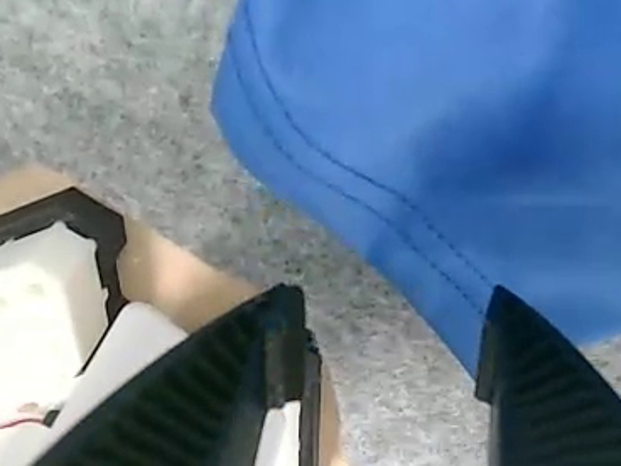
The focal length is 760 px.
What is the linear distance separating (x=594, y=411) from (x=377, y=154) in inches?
2.58

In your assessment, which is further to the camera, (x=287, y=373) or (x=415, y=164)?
(x=415, y=164)

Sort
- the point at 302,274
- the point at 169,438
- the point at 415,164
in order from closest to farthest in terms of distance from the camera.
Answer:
the point at 169,438
the point at 415,164
the point at 302,274

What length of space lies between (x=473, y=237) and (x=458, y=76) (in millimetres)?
35

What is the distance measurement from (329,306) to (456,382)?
3.6cm

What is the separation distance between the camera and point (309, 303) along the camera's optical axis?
173 millimetres

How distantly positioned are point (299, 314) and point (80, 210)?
7.0 cm

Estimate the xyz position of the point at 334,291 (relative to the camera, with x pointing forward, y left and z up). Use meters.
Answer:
(0.170, -0.005, -0.013)

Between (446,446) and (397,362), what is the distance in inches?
1.28

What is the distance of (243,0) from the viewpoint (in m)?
0.134

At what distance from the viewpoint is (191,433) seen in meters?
0.099

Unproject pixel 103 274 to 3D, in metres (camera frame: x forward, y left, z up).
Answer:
(0.182, 0.048, -0.009)

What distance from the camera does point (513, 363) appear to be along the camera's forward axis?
0.363 feet

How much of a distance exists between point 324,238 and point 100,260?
55mm

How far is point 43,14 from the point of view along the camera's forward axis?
14.5 centimetres

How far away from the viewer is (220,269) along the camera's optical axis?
17.3 centimetres

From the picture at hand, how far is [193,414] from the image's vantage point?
102 millimetres

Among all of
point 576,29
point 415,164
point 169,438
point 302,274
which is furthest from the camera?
point 302,274

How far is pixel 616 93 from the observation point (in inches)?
5.02

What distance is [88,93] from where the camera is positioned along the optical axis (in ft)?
0.503

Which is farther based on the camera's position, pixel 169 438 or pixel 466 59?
pixel 466 59

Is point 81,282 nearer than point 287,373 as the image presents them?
No

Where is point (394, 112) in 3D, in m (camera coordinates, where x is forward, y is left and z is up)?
(0.140, -0.016, 0.022)
